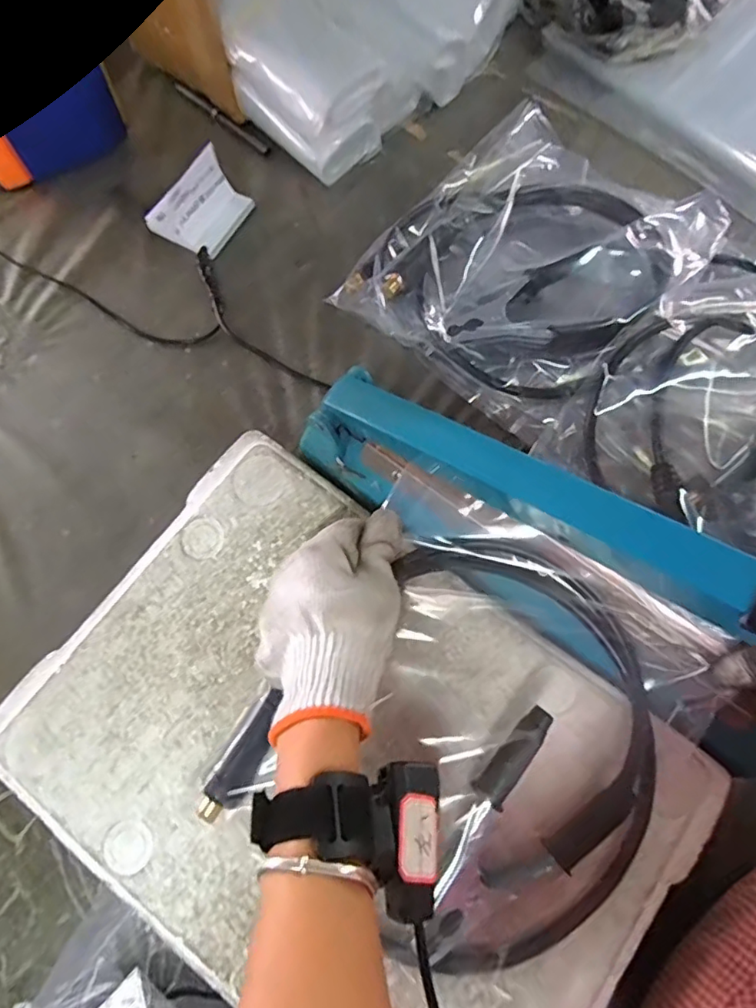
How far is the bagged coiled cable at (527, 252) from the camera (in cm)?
50.9
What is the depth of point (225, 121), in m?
0.583
